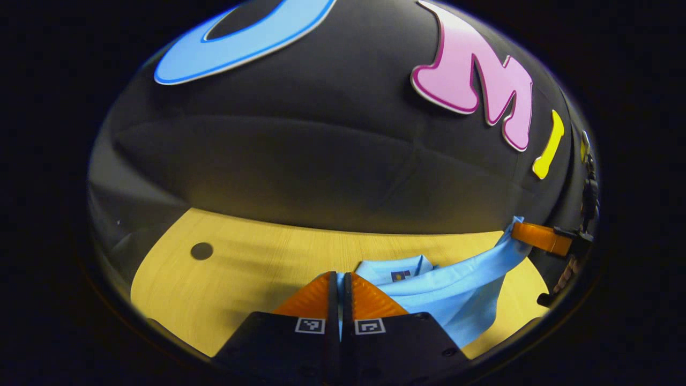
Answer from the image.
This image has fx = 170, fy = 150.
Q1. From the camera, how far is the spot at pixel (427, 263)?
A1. Approximately 32.1 centimetres.

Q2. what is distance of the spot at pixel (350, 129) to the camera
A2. Approximately 18.9 centimetres.

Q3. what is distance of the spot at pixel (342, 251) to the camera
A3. Approximately 33.0 centimetres.

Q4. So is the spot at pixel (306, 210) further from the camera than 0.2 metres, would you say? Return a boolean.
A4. True

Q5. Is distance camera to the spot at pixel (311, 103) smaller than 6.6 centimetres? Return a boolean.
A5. False

